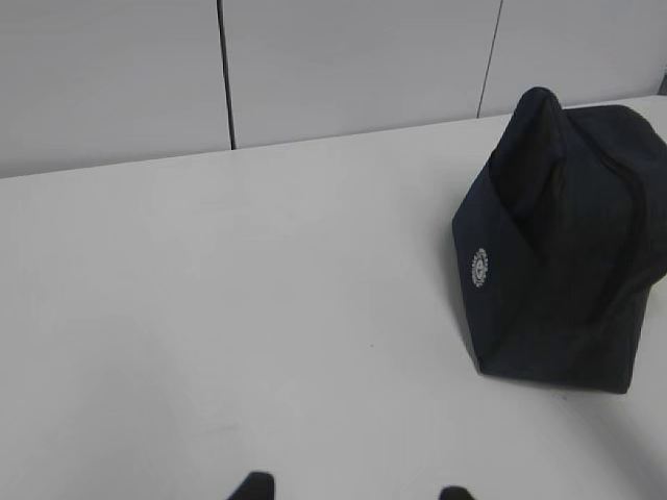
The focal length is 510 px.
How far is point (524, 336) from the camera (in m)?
0.364
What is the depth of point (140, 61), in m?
0.518
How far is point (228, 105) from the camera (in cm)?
59.2
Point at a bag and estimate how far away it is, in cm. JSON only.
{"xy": [559, 226], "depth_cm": 32.8}
